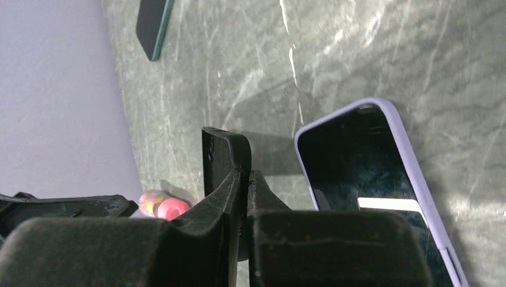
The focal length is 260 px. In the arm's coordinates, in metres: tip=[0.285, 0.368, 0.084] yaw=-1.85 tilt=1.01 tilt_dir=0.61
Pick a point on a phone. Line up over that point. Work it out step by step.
Phone: pixel (355, 153)
Going straight down, the gripper lands at: (312, 153)
Error right in the picture: about 0.032 m
Error up in the picture: about 0.008 m
Picture right, in the arm's axes = (cos(yaw), sin(yaw)) = (cos(-1.85), sin(-1.85)) = (-0.276, -0.961)
Picture up, in the arm's axes = (-sin(yaw), cos(yaw)) = (0.961, -0.276)
Move = error right * picture right + error up * picture up = 0.032 * (-0.276, -0.961) + 0.008 * (0.961, -0.276) = (-0.001, -0.033) m
Target = tip + move = (0.285, 0.368) + (-0.001, -0.033) = (0.284, 0.335) m
Distance to move = sqrt((-0.001)^2 + (-0.033)^2) = 0.033 m
Lined up before moving (within 0.02 m)? 0.033 >= 0.02, so no
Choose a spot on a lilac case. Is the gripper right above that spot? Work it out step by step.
Lilac case: pixel (422, 194)
Going straight down, the gripper lands at: (312, 153)
Error right in the picture: about 0.070 m
Error up in the picture: about -0.003 m
Picture right, in the arm's axes = (cos(yaw), sin(yaw)) = (cos(-1.85), sin(-1.85)) = (-0.276, -0.961)
Picture up, in the arm's axes = (-sin(yaw), cos(yaw)) = (0.961, -0.276)
Move = error right * picture right + error up * picture up = 0.070 * (-0.276, -0.961) + (-0.003) * (0.961, -0.276) = (-0.022, -0.066) m
Target = tip + move = (0.285, 0.368) + (-0.022, -0.066) = (0.263, 0.302) m
Distance to move = sqrt((-0.022)^2 + (-0.066)^2) = 0.070 m
Lined up (within 0.02 m)? 0.070 >= 0.02, so no
